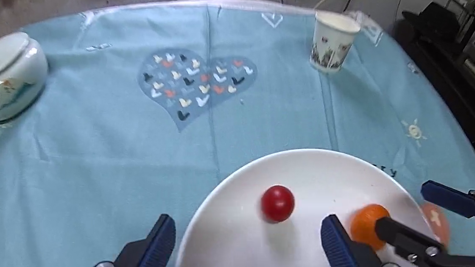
<question>If the camera faces along -z, as in OpenGL, which would have the smaller z coordinate, the paper cup or the dark red tomato seen at column 279, row 199?</question>
<answer>The paper cup</answer>
<question>Moving the paper cup away from the photo's centre by pulling: which side is the puller on, right or left?</question>
<answer>Right</answer>
<question>If the arm drove the camera straight at either of the paper cup or the dark red tomato seen at column 279, row 199 at the same speed, which would leave less time to stop before impact?</question>
<answer>The dark red tomato</answer>
<question>Would making a life-size cutout of the paper cup as large as the dark red tomato seen at column 279, row 199 really is require scaling it up?</question>
<answer>No</answer>
<question>Does dragging the paper cup leftward take it away from the middle of the image?</question>
<answer>No</answer>
<question>If a lidar swept both from the same distance, which of the dark red tomato seen at column 279, row 199 or the paper cup would it hit with fewer beams?</question>
<answer>The dark red tomato</answer>
